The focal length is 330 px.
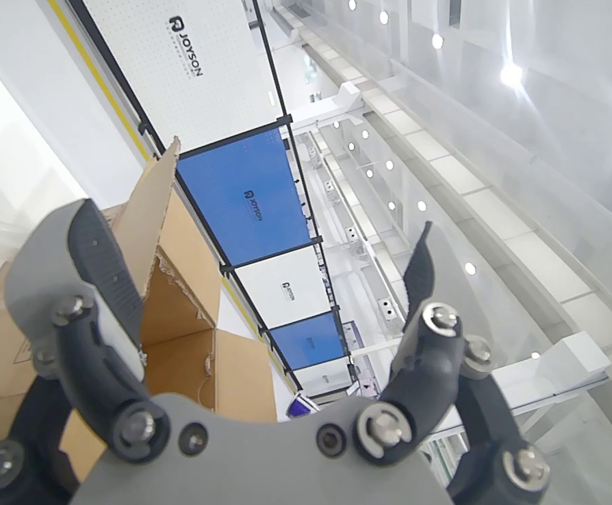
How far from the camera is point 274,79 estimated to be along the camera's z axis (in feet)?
7.41

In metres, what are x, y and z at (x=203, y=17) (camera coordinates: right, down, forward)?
(-0.641, -1.503, 1.837)

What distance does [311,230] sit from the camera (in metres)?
3.48

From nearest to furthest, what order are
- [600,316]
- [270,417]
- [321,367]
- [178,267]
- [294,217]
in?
[178,267], [270,417], [294,217], [321,367], [600,316]

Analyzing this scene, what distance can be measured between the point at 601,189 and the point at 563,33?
3.28 m

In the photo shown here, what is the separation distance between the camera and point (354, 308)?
934.1 centimetres

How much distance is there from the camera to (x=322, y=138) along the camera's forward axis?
10.99m

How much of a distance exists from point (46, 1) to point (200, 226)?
2.09 meters

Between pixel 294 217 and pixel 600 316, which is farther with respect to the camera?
pixel 600 316

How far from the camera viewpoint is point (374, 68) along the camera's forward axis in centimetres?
1059.8

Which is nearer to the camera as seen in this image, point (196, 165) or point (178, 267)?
point (178, 267)

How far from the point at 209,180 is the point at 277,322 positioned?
2520 millimetres

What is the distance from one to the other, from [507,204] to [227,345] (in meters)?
9.85

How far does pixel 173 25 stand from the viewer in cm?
182.5

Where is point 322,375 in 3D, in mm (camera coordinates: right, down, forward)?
(290, 2215, 6327)

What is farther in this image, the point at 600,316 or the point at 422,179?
the point at 422,179

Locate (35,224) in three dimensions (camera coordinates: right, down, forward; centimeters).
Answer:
(-38.8, -3.7, 41.7)

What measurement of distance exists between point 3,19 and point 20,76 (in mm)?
276

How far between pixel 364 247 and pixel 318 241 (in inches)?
265.96

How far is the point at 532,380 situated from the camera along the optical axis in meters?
7.49

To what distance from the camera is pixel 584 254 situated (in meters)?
7.78

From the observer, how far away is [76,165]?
1.51 meters

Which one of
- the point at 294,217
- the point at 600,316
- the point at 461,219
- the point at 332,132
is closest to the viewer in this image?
the point at 294,217
